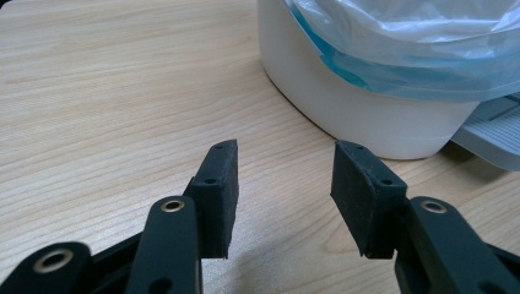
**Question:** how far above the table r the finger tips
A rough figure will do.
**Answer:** The tips are 4 centimetres up.

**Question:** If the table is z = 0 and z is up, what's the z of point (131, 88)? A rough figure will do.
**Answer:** Its height is 0 centimetres.

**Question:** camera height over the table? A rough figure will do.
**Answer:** The camera is at 12 centimetres.

